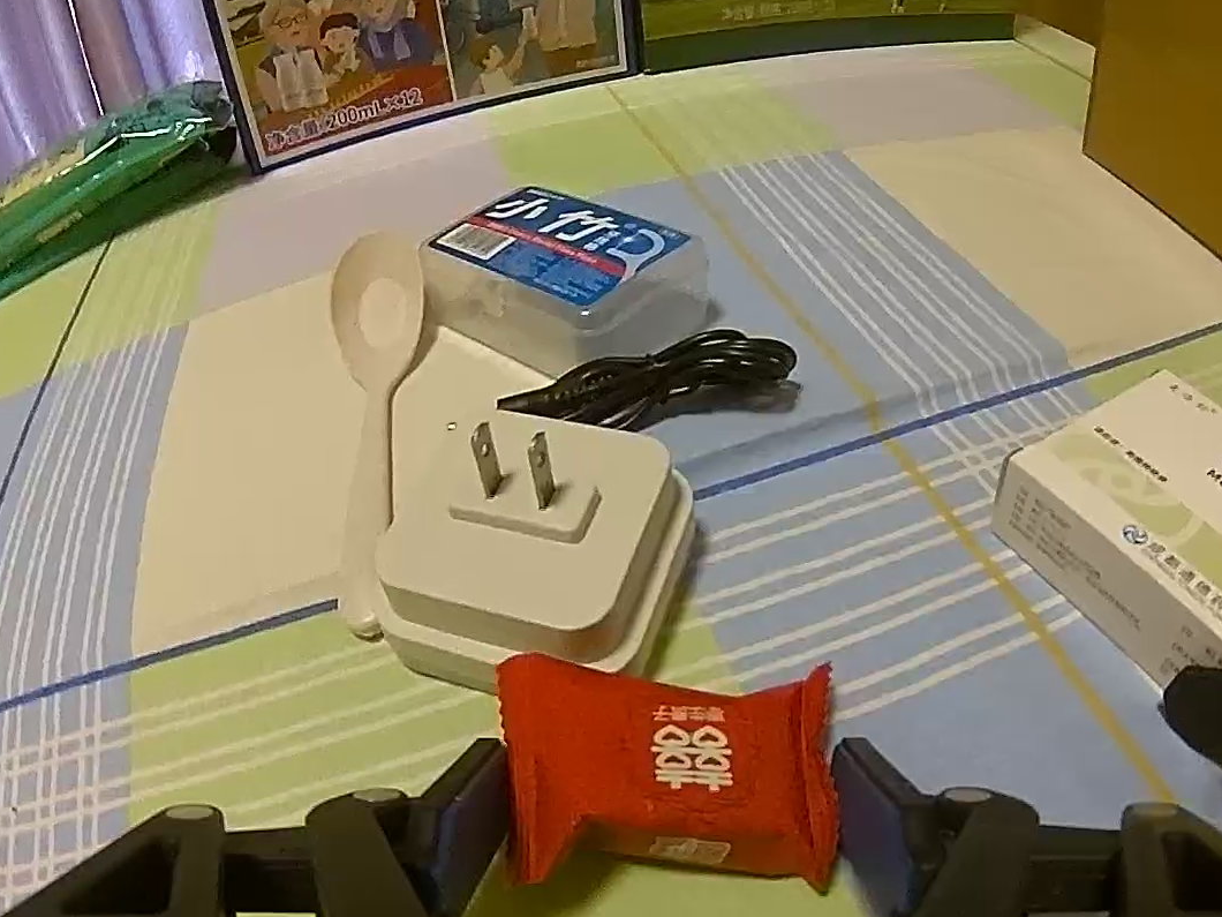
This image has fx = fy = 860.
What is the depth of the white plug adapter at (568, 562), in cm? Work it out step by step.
Physical size ≈ 6.5 cm
Edge pixels: (386, 533), (677, 580)
Apparent size = √((677 − 386)² + (580 − 533)²) = 295 px
Distance = focal length × physical size ÷ apparent size = 860 × 6.5 ÷ 295 = 18.9 cm
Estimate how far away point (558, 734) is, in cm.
14.6
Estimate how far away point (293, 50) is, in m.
0.36
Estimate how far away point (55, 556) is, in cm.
22.1
